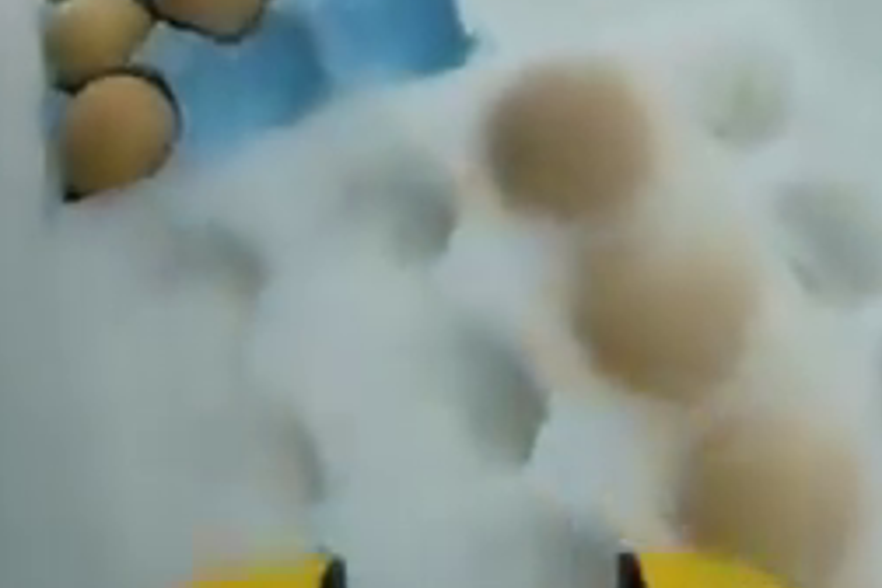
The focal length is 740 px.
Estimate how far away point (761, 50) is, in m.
0.21
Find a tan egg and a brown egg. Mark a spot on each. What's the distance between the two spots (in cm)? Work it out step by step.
Tan egg: at (568, 120), depth ≈ 17.7 cm
Brown egg: at (96, 29), depth ≈ 20.4 cm
Difference in the image plane ≈ 14.6 cm
Depth difference = 20.4 − 17.7 = 2.7 cm
Total distance = √(difference in the image plane² + depth difference²) = √(14.6² + 2.7²) = 14.8 cm
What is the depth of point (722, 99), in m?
0.20
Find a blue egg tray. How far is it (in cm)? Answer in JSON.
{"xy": [369, 15], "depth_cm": 22.5}
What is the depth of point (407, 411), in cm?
15.6
